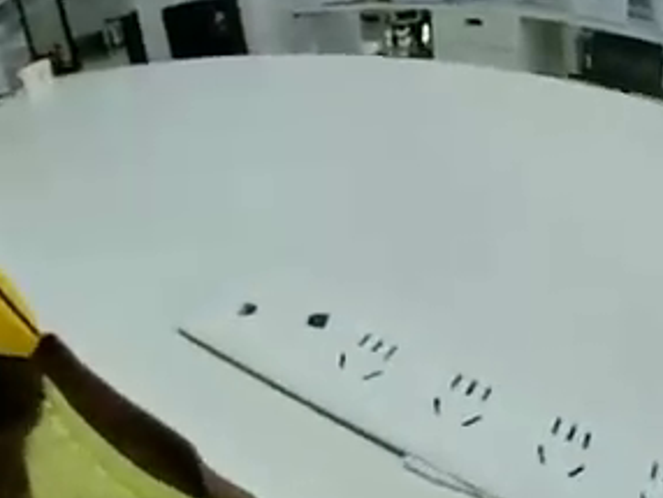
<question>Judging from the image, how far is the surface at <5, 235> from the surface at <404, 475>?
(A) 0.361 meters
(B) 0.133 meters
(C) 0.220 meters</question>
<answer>(A)</answer>
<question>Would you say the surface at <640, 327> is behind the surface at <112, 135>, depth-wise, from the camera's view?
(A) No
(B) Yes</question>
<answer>(A)</answer>
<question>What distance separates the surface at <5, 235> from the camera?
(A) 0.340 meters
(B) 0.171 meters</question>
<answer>(A)</answer>
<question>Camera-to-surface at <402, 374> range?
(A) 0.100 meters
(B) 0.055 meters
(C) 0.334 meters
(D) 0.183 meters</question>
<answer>(D)</answer>
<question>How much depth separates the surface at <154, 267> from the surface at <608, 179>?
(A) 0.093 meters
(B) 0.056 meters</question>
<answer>(B)</answer>
